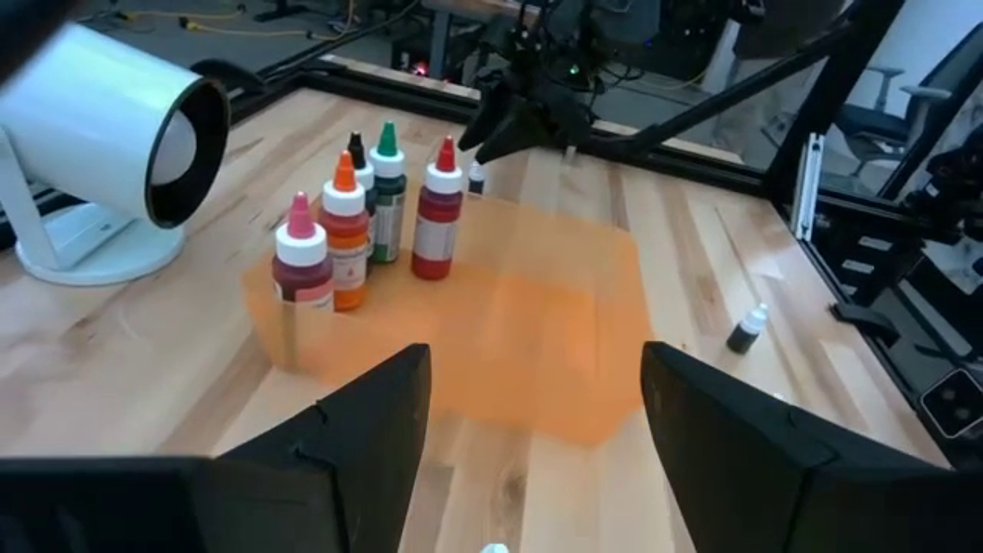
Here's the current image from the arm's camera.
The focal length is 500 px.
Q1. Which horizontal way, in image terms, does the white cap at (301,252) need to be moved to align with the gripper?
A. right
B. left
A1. A

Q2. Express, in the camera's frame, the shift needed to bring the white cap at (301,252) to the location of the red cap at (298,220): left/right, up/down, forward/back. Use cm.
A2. 0 centimetres to the left / 2 centimetres up / 0 centimetres back.

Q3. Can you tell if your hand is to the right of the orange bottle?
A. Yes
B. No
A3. A

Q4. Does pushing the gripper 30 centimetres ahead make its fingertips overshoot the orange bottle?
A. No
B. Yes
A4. B

